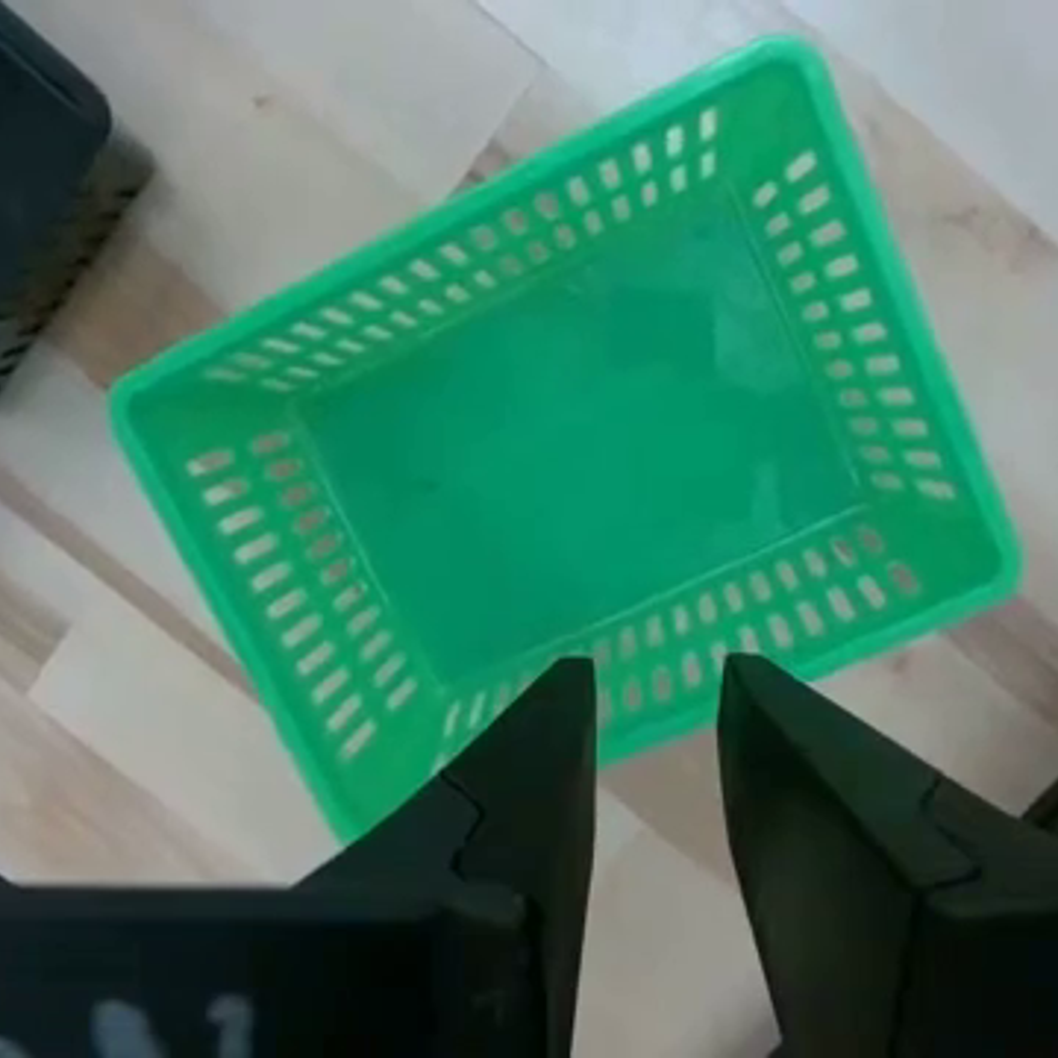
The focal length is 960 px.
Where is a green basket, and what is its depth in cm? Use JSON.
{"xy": [580, 430], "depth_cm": 24.5}
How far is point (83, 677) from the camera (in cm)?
27.2
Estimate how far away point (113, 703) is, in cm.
27.3
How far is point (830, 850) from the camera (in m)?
0.076
